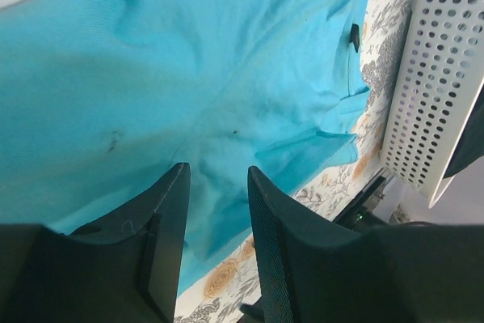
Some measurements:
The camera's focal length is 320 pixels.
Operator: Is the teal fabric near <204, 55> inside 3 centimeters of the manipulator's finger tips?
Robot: no
